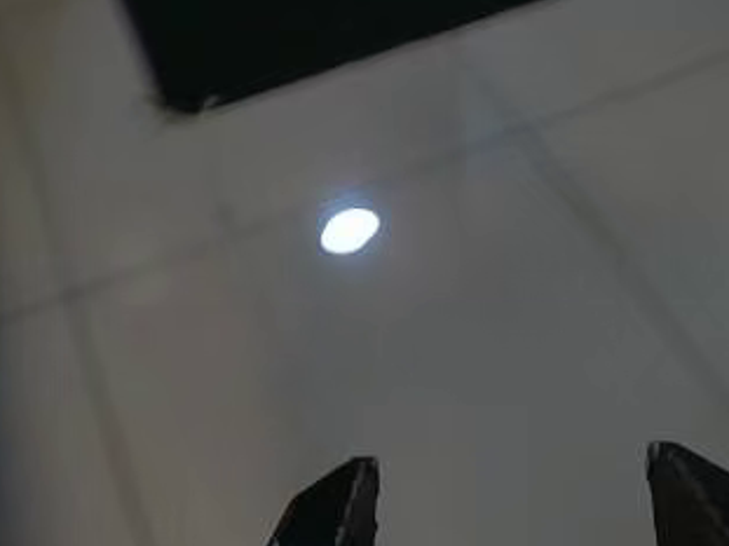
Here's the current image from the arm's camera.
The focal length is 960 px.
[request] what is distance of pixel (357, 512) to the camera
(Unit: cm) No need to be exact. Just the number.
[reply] 10
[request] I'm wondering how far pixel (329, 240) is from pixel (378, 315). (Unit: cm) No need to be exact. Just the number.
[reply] 12
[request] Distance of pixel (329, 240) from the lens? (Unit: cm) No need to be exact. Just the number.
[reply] 109
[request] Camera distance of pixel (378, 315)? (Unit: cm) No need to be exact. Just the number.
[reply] 101
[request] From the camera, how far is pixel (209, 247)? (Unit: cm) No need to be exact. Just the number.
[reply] 111
